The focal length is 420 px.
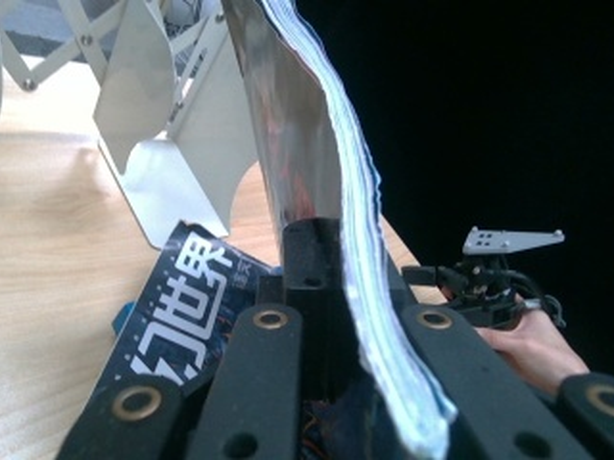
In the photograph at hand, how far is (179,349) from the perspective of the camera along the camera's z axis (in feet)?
0.835

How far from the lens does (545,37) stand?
1.051 metres

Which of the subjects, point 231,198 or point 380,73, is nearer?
point 231,198

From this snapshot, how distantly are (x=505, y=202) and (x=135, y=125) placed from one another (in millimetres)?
1061

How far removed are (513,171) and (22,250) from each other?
1.142m

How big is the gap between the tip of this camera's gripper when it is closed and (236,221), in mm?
333

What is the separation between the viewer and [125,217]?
0.356m

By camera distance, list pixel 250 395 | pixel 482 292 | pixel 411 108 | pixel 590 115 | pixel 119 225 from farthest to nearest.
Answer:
pixel 411 108 → pixel 590 115 → pixel 482 292 → pixel 119 225 → pixel 250 395

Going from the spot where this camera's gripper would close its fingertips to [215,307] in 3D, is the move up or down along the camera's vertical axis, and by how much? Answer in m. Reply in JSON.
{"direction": "down", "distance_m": 0.047}

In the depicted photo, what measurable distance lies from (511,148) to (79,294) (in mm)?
1124

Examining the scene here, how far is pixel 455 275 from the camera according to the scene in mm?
477

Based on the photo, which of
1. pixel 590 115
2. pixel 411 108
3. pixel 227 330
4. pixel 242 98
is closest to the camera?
pixel 227 330

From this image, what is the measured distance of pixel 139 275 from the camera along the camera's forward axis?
1.084ft

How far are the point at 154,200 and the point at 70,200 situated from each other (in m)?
0.074

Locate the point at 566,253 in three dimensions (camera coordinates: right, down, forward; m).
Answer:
(0.645, 0.060, 1.071)

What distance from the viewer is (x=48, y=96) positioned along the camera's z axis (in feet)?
1.275

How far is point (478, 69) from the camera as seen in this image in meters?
1.175

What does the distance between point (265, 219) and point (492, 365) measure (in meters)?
0.413

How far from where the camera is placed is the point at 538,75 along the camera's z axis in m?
1.070

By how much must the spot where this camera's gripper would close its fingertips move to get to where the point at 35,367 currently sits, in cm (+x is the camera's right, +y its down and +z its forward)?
(-17.2, 7.8, 13.5)

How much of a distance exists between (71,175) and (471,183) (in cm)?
109.4

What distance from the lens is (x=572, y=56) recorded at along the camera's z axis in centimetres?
101.5

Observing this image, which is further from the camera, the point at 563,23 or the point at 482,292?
the point at 563,23

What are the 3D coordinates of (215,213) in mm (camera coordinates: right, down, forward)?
(-94, -17, 422)

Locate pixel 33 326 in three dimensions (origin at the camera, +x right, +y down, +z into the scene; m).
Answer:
(-0.179, 0.064, 0.261)

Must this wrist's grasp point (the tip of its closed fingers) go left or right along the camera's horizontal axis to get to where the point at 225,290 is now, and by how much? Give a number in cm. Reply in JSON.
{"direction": "left", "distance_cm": 6.4}
